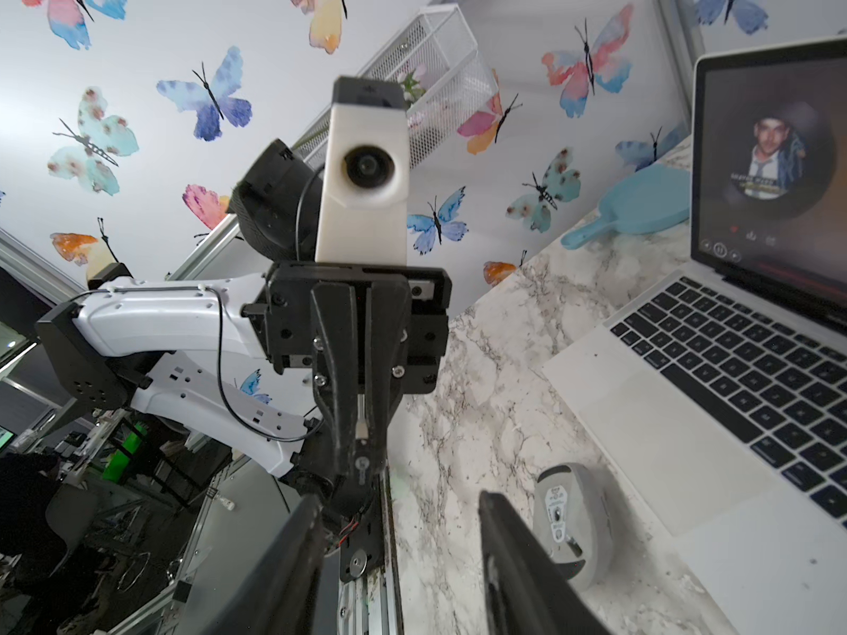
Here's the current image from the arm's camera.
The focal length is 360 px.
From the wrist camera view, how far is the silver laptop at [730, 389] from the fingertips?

My estimate: 380 mm.

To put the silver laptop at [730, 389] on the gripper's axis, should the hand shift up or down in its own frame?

Shift down.

